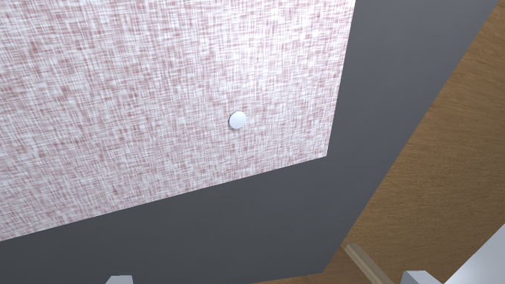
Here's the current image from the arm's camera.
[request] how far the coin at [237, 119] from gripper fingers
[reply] 24.6 cm.
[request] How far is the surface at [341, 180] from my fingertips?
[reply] 39.6 cm.
